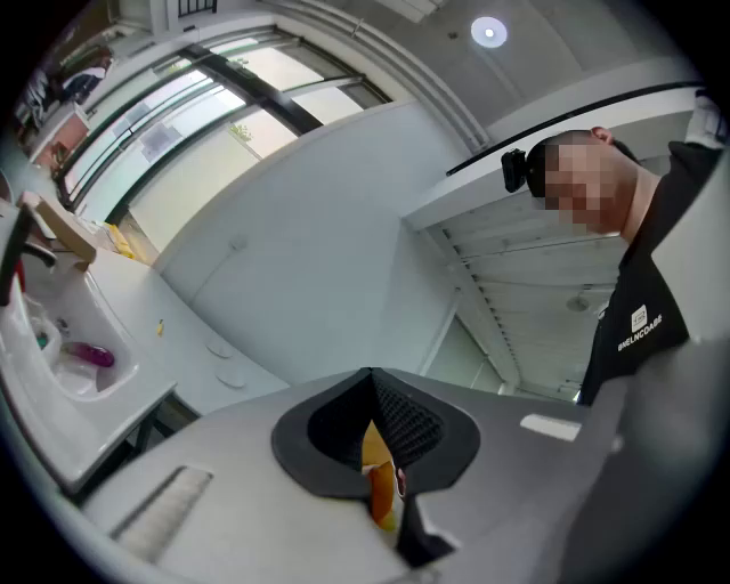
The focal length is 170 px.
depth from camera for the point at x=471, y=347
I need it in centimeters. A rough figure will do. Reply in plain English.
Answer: The z-distance from the camera to the point at x=471, y=347 is 247 centimeters.
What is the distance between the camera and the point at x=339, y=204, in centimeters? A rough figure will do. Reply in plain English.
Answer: From where the picture was taken, the point at x=339, y=204 is about 127 centimeters away.
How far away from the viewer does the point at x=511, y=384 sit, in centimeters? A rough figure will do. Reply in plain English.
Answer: The point at x=511, y=384 lies at roughly 332 centimeters from the camera.
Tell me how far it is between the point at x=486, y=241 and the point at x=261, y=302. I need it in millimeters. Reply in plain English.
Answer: In the real scene, the point at x=486, y=241 and the point at x=261, y=302 are separated by 2049 millimeters, point to point.
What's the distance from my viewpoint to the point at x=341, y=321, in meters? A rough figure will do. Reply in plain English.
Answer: The point at x=341, y=321 sits 1.26 meters from the camera.
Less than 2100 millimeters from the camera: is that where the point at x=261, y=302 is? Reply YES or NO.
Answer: YES
